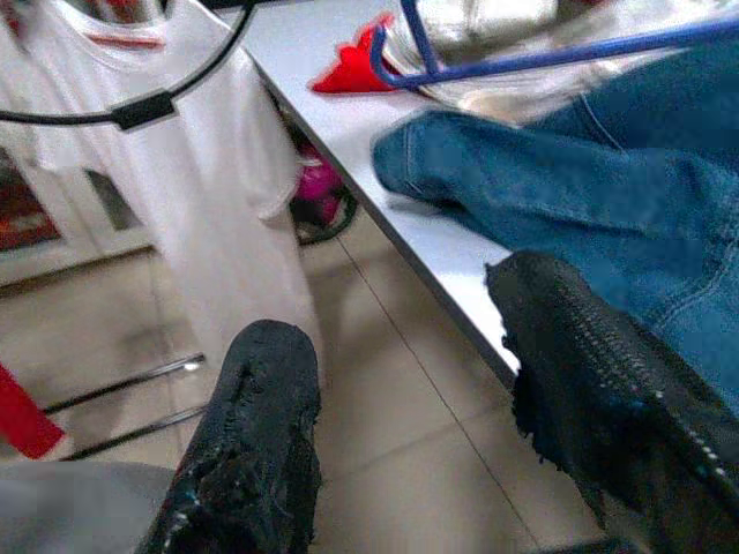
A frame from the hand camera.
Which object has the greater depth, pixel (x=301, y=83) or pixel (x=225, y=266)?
Pixel (x=225, y=266)
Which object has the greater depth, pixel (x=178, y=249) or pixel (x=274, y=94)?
Pixel (x=178, y=249)
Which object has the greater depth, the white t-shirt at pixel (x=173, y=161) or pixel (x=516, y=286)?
The white t-shirt at pixel (x=173, y=161)
